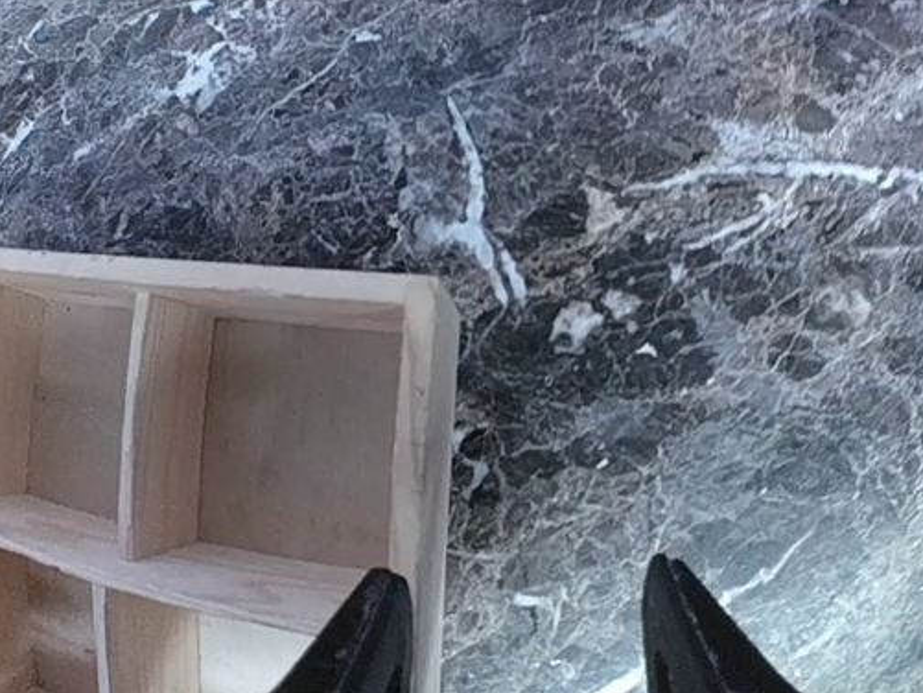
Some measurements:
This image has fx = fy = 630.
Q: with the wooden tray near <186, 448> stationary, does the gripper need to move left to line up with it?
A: Yes.
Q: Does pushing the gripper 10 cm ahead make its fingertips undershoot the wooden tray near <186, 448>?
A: No.
